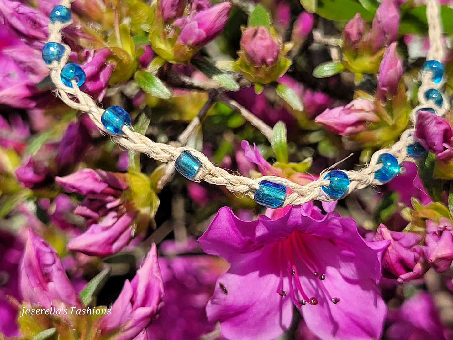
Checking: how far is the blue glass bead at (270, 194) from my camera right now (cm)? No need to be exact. approx. 11 cm
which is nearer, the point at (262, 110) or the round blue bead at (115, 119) the round blue bead at (115, 119)
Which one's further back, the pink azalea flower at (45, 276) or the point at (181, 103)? the point at (181, 103)
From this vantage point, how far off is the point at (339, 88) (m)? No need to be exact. approx. 0.16 m
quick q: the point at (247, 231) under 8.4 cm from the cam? no
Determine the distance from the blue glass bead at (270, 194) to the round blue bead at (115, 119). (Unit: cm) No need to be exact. approx. 4 cm
